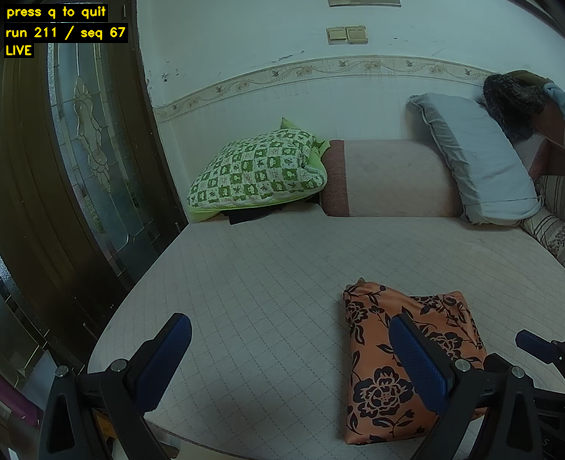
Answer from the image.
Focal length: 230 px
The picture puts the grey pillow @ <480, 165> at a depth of 521 mm.
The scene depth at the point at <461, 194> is 588 mm.
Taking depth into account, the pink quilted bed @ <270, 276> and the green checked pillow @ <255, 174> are 328 mm apart.
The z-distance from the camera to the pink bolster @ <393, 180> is 718 mm.
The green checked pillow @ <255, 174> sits 718 mm from the camera.
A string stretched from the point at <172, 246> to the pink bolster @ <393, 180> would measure 804 mm.
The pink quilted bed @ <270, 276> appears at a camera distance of 562 mm.
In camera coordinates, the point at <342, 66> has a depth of 809 mm.
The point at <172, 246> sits 790 mm from the camera.
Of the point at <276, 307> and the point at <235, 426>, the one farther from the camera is the point at <276, 307>.
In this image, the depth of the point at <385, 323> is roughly 309 mm.
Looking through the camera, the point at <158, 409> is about 283 mm away.
